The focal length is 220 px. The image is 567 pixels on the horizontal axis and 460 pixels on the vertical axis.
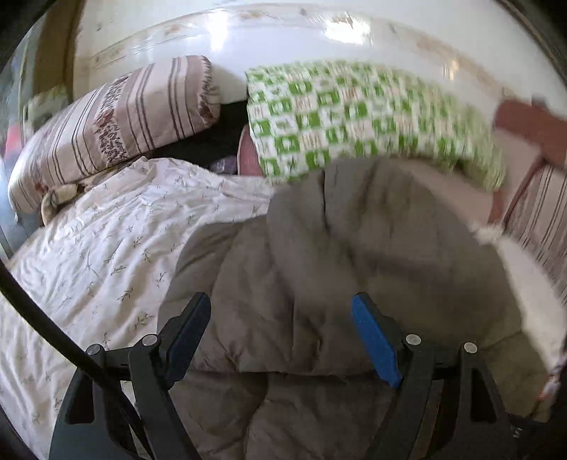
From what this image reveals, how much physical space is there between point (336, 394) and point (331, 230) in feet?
0.48

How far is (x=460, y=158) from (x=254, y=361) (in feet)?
1.65

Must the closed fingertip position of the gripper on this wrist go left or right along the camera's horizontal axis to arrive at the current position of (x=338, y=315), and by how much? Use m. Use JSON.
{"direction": "right", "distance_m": 0.044}

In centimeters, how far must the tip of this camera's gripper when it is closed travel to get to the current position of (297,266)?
5.9

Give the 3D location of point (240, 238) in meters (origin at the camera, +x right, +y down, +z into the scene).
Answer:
(-0.045, 0.002, 0.235)

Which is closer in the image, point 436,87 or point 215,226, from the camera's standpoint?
point 215,226

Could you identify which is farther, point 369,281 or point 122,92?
point 122,92

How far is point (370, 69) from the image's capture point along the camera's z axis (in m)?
0.34

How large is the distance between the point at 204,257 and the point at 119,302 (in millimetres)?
131

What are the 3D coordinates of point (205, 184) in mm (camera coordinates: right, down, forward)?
(-161, -109, 431)

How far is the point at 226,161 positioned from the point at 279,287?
42.4cm

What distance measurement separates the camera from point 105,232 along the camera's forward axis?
12.07 inches

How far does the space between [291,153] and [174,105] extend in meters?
0.28

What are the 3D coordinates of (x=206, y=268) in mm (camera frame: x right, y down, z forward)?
(-73, 31, 200)

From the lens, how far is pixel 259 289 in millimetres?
177

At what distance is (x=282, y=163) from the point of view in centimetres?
38.9

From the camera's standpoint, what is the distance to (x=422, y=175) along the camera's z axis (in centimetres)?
41.5

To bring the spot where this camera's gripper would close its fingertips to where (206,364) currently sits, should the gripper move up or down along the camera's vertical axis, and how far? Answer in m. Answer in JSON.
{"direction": "down", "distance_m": 0.062}

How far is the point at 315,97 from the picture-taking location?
35.6 cm

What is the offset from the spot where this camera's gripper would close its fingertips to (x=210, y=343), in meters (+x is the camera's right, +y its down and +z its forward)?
(-0.054, 0.047, 0.015)

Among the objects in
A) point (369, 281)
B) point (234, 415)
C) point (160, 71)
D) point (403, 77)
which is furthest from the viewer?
point (160, 71)

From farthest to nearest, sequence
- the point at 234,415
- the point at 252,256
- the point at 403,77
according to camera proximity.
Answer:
the point at 403,77 > the point at 252,256 > the point at 234,415

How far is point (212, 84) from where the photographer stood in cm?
39.0

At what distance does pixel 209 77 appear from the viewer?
37.6 cm

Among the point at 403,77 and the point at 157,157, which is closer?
the point at 403,77

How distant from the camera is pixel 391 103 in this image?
321mm

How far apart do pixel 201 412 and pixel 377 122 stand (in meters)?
0.47
